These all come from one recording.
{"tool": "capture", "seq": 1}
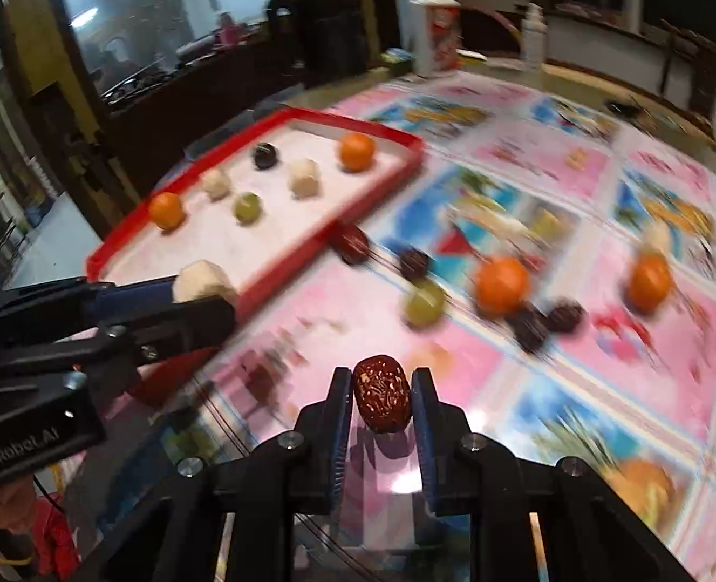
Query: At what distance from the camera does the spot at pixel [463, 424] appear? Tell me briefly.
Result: Estimated at 3.4 inches.
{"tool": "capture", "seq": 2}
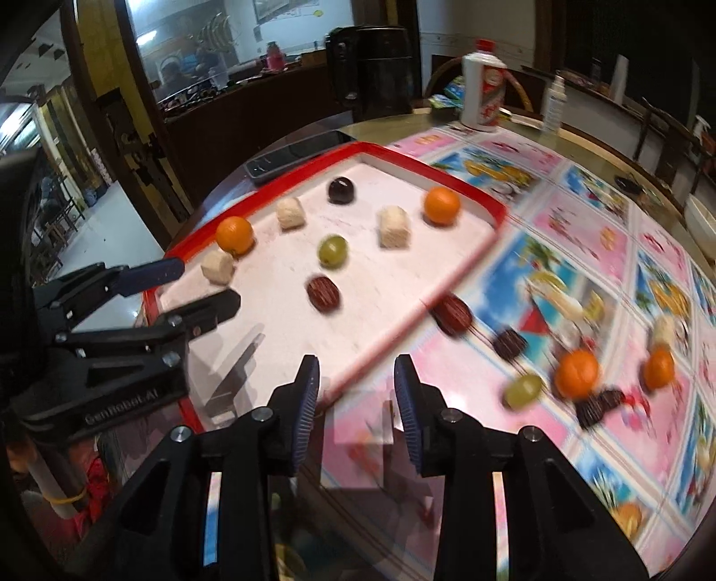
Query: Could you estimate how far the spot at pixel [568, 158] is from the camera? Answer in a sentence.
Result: It's 13.8 inches away.
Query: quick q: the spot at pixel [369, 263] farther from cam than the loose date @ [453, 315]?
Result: yes
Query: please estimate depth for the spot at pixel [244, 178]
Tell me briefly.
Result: Roughly 14.4 inches.
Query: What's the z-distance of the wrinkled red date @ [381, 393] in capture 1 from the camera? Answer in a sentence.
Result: It's about 4.3 inches away.
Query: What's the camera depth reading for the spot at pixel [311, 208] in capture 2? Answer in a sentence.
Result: I'd say 10.8 inches.
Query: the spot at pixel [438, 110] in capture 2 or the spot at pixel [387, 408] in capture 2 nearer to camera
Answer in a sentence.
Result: Pretty sure it's the spot at pixel [387, 408] in capture 2.
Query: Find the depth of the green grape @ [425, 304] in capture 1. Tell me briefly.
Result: 6.9 inches from the camera.
